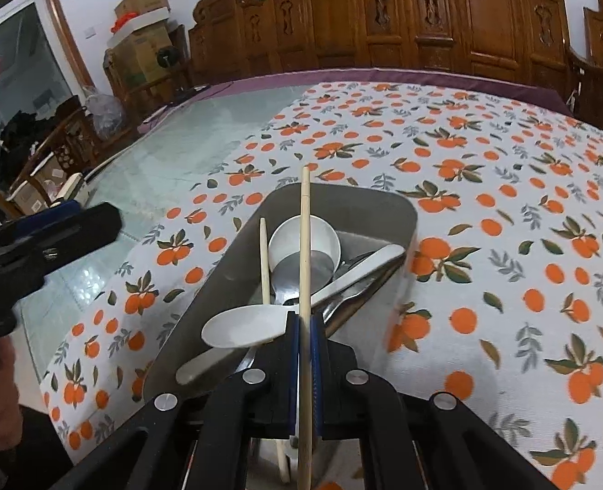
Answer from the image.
Q1. Depth check: which is nearer the camera, pixel <473, 249> or pixel <345, 85>?
A1. pixel <473, 249>

Q2. Which is farther away in this picture, pixel <401, 374> or pixel <346, 339>?
A2. pixel <346, 339>

Q3. distance from camera to pixel <198, 41> (inches)? No need to be exact.
A3. 55 inches

Q4. depth of pixel <277, 442>
I need it in inches. No need to be exact.
A4. 6 inches

Q5. Next, the distance between pixel <346, 339> and pixel <508, 190>. I need it in inches. No need to be exact.
A5. 9 inches

Q6. dist pixel <277, 442> to pixel <198, 41> (inches)? No need to be exact.
A6. 80 inches

Q7. What's the z-distance of pixel <508, 190> from the camera (inches)? No need to be exact.
A7. 10 inches

